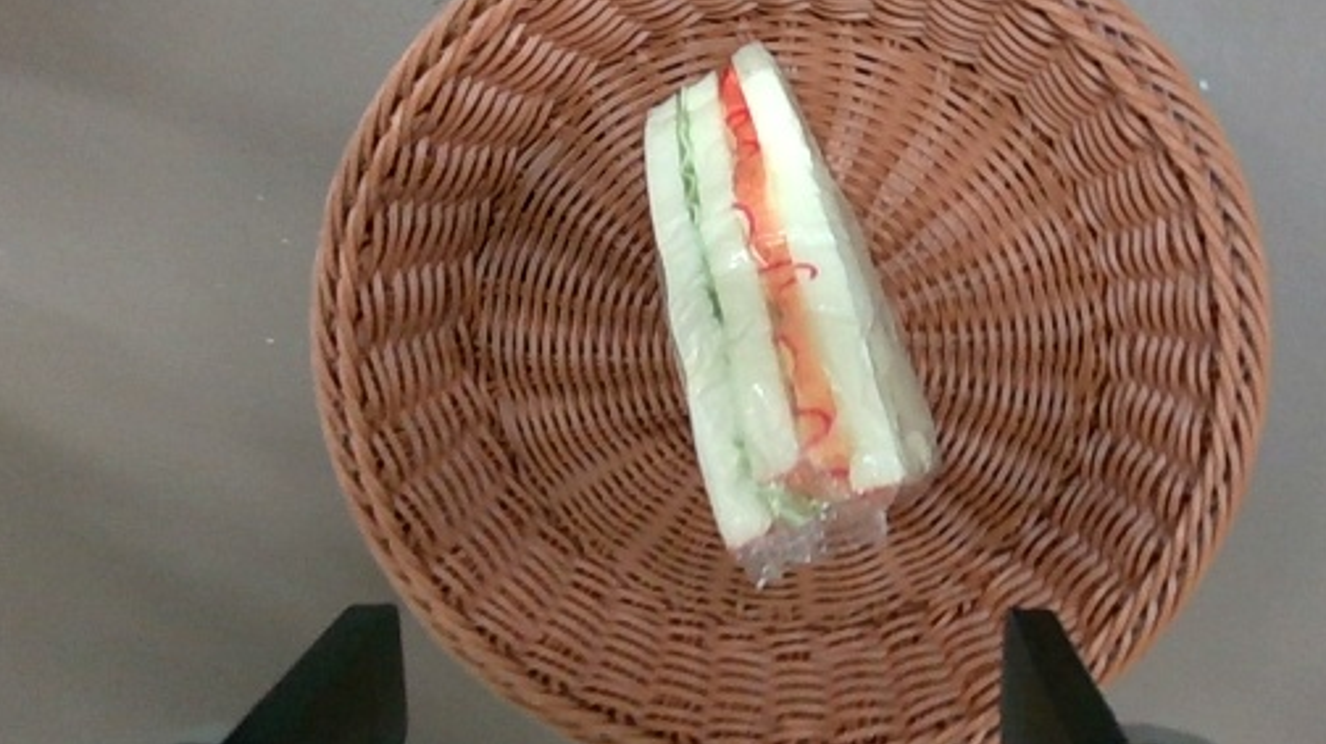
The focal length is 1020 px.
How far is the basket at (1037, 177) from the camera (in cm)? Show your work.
Real size ≈ 29.0 cm
Edges: (391, 576), (1189, 80)
Size in the image = √((1189 − 391)² + (576 − 80)²) = 940 px
Depth = focal length × real size / size in the image = 1020 × 29.0 / 940 = 31.5 cm
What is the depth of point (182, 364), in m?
0.38
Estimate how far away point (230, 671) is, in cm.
40.6
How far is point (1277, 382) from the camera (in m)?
0.36
